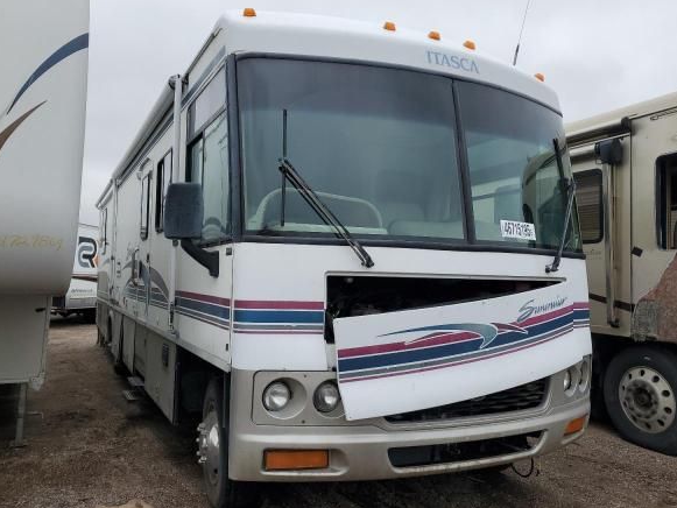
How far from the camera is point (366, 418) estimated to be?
111 inches

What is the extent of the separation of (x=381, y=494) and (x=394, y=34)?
2741mm

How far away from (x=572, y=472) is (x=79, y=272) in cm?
1397

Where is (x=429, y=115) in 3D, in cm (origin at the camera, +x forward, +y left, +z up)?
(337, -50, 75)

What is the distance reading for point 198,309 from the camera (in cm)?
356

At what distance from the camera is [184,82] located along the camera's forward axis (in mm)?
4265

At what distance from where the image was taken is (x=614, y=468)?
15.1 feet

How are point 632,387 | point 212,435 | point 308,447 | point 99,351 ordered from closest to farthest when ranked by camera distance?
point 308,447 < point 212,435 < point 632,387 < point 99,351

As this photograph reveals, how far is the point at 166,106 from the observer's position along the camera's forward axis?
16.0 ft

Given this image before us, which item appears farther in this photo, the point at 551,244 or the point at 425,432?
the point at 551,244

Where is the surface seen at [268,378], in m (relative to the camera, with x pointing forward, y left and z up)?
(2.79, 0.32, -0.56)

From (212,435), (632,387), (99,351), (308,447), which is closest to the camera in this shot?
(308,447)

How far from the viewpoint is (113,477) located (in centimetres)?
418

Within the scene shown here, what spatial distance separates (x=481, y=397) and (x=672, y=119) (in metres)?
3.42

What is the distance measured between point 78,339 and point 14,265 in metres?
9.81

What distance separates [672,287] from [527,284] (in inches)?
85.2

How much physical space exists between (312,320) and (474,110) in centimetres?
158

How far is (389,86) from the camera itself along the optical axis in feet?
10.9

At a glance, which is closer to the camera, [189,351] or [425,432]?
[425,432]

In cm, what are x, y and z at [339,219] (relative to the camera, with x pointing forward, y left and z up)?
(303, -1, 17)

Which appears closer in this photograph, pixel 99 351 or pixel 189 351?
pixel 189 351

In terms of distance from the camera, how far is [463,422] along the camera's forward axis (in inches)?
120

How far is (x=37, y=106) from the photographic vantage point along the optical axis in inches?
141
